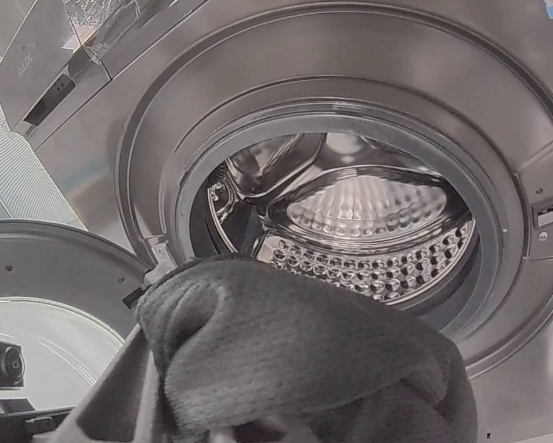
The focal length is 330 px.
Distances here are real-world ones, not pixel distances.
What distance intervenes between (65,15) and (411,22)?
27.1 cm

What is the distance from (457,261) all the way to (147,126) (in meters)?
0.353

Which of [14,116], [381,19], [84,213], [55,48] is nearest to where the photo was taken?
[381,19]

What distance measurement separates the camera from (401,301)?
0.420 m

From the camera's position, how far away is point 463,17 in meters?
0.160

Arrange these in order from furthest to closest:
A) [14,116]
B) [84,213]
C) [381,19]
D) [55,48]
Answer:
[84,213], [14,116], [55,48], [381,19]

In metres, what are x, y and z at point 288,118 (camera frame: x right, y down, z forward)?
(0.010, -0.073, 0.229)

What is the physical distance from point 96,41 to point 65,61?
0.153 feet

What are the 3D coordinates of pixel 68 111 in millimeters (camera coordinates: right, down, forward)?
(-210, -107, 273)

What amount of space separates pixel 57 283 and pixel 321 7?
1.165 feet

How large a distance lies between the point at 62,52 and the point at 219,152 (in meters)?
0.175

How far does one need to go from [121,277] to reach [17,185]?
2025mm

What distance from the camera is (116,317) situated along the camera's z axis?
1.126 feet

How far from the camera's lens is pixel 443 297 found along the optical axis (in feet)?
1.209

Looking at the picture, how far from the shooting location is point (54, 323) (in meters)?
0.303

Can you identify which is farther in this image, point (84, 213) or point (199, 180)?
point (84, 213)

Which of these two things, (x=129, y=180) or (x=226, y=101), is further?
(x=129, y=180)

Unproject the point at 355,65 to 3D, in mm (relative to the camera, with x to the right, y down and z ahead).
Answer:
(56, -97, 200)

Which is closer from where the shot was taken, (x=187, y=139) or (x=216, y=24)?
(x=216, y=24)

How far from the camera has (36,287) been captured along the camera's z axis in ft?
0.947

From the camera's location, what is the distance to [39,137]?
0.313 m

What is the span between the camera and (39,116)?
0.287 metres

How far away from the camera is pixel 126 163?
0.303 meters
